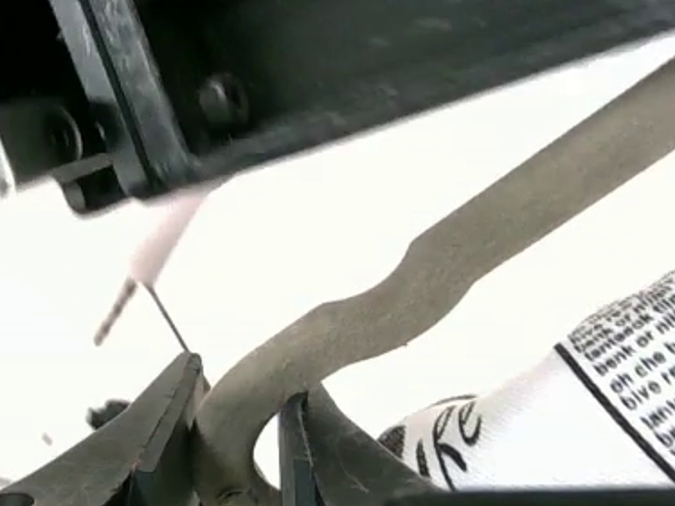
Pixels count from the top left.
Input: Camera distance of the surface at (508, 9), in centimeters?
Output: In camera coordinates, the surface at (508, 9) has a depth of 8.1cm.
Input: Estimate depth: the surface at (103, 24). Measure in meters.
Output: From the viewpoint of this photo, the surface at (103, 24) is 0.081m away.
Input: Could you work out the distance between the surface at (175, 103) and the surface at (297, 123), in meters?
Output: The surface at (175, 103) and the surface at (297, 123) are 0.015m apart.
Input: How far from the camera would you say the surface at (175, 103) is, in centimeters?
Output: The range from the camera to the surface at (175, 103) is 8.3cm.
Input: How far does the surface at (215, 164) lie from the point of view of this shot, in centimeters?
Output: The surface at (215, 164) lies at roughly 8.5cm from the camera.
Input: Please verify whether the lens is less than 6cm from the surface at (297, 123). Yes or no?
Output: no
